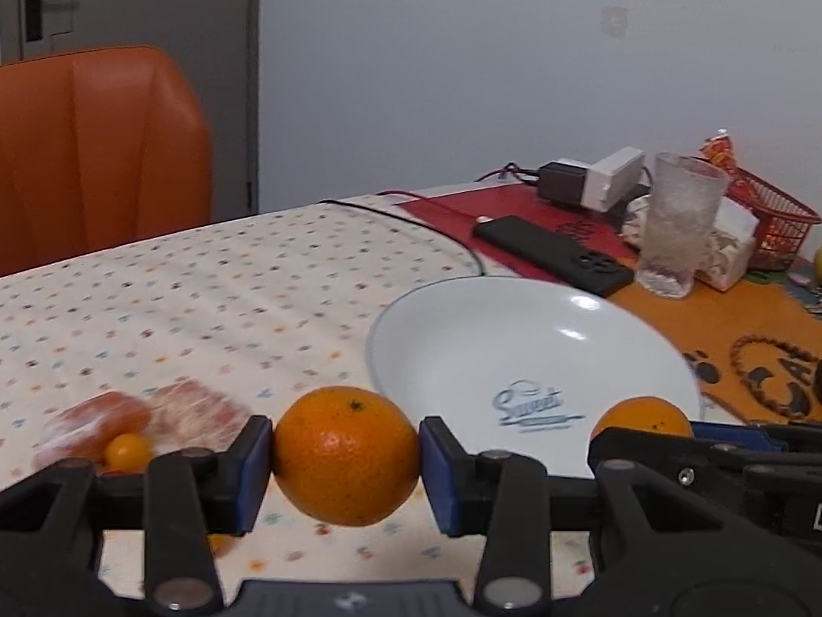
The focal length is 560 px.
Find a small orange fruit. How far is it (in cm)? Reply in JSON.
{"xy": [345, 447], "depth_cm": 13.0}
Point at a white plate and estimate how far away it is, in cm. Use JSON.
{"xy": [521, 365], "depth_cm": 36.5}
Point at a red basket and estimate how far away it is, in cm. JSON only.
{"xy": [786, 218], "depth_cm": 50.1}
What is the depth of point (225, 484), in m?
0.103
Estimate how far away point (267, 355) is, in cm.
37.4
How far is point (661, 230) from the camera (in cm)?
45.6
